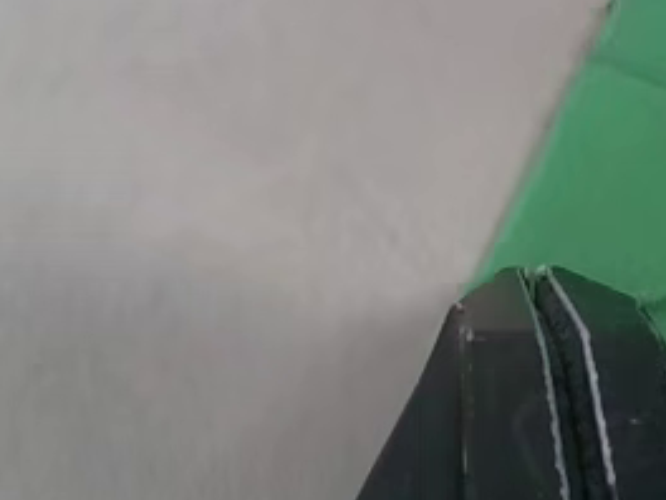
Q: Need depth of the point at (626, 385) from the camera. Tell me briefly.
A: Roughly 0.069 metres.
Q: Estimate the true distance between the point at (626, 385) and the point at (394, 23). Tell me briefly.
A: I'd say 0.067 metres.
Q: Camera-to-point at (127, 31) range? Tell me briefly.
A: The camera is 0.124 metres from the point at (127, 31).
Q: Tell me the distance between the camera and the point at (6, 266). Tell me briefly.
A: About 0.112 metres.
